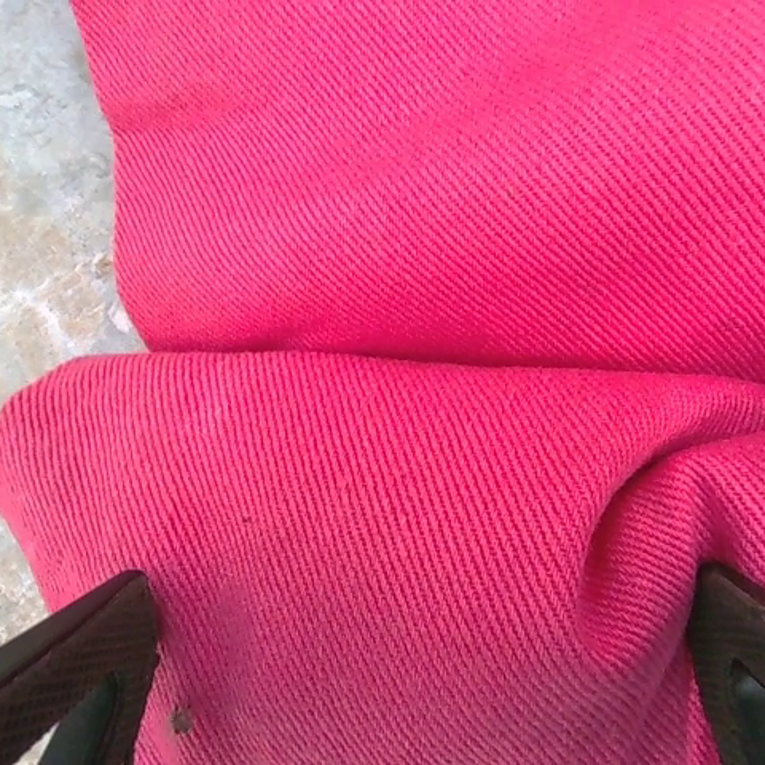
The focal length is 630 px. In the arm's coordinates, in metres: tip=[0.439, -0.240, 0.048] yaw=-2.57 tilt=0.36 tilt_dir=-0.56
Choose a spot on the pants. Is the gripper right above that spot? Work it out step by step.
Pants: at (429, 478)
Going straight down, the gripper lands at: (421, 603)
Gap right in the image ~ 0.001 m
Gap up in the image ~ 0.017 m
Image right, in the arm's axes = (cos(yaw), sin(yaw)) = (cos(-2.57), sin(-2.57)) = (-0.841, -0.541)
Image up, in the arm's axes = (-sin(yaw), cos(yaw)) = (0.541, -0.841)
Move = gap right * image right + gap up * image up = 0.001 * (-0.841, -0.541) + 0.017 * (0.541, -0.841) = (0.008, -0.015) m
Goal = tip + move = (0.439, -0.240) + (0.008, -0.015) = (0.447, -0.255) m
Distance to move = sqrt(0.008**2 + (-0.015)**2) = 0.017 m
Lined up (within 0.02 m)? 0.017 < 0.02, so yes
